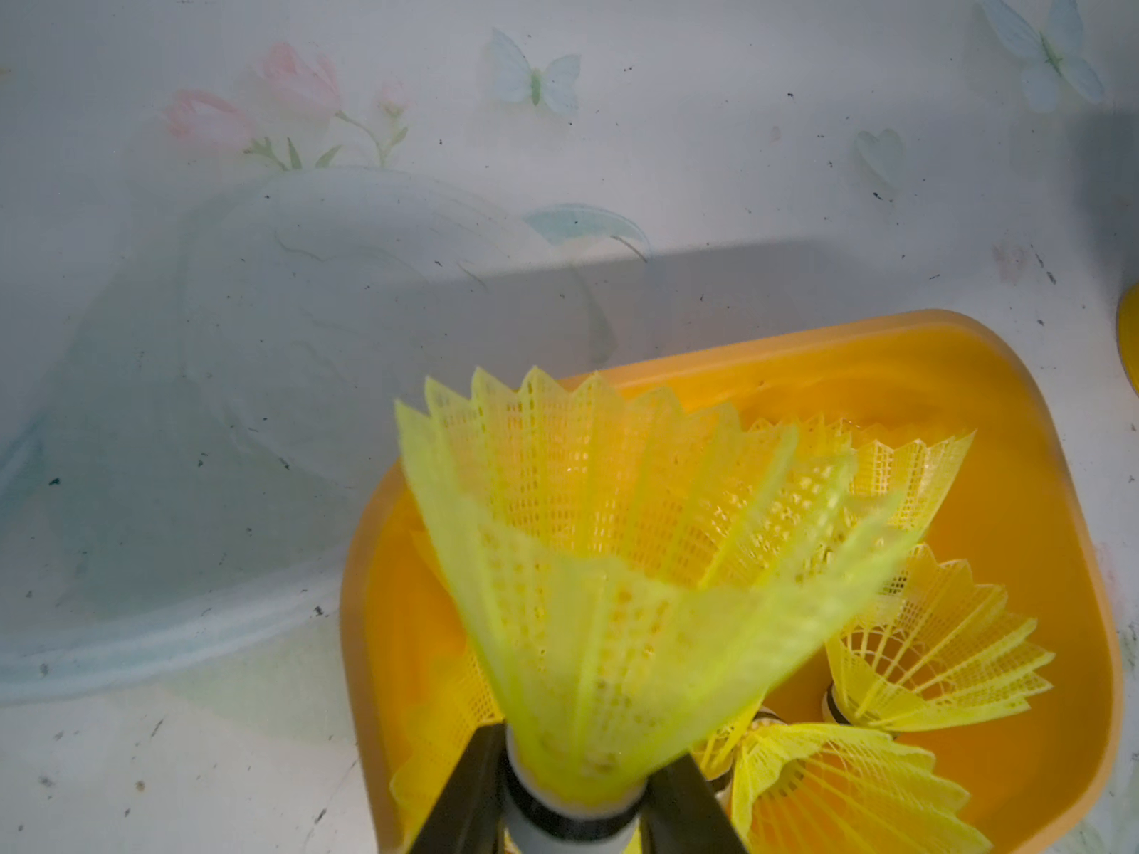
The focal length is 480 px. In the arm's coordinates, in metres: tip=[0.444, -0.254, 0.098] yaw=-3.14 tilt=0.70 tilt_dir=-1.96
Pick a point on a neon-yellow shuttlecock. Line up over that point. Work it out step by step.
Neon-yellow shuttlecock: at (935, 662)
Spot straight below the gripper: (571, 728)
Offset right in the image ~ 0.157 m
Offset up in the image ~ -0.008 m (measured in the arm's xy plane; from this camera angle, the point appears above the landing spot)
Image right, in the arm's axes = (cos(yaw), sin(yaw)) = (cos(-3.14), sin(-3.14)) = (-1.000, -0.002)
Image up, in the arm's axes = (-sin(yaw), cos(yaw)) = (0.002, -1.000)
Move = offset right * image right + offset up * image up = 0.157 * (-1.000, -0.002) + (-0.008) * (0.002, -1.000) = (-0.157, 0.008) m
Target = tip + move = (0.444, -0.254) + (-0.157, 0.008) = (0.287, -0.246) m
Distance to move = sqrt((-0.157)**2 + 0.008**2) = 0.157 m
Lined up to begin with (within 0.02 m)? 0.157 >= 0.02, so no
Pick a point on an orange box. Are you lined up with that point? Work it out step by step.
Orange box: at (925, 371)
Spot straight below the gripper: (571, 728)
Offset right in the image ~ 0.136 m
Offset up in the image ~ 0.089 m
Image right, in the arm's axes = (cos(yaw), sin(yaw)) = (cos(-3.14), sin(-3.14)) = (-1.000, -0.002)
Image up, in the arm's axes = (-sin(yaw), cos(yaw)) = (0.002, -1.000)
Move = offset right * image right + offset up * image up = 0.136 * (-1.000, -0.002) + 0.089 * (0.002, -1.000) = (-0.136, -0.089) m
Target = tip + move = (0.444, -0.254) + (-0.136, -0.089) = (0.308, -0.343) m
Distance to move = sqrt((-0.136)**2 + (-0.089)**2) = 0.163 m
Lined up (within 0.02 m)? 0.163 >= 0.02, so no
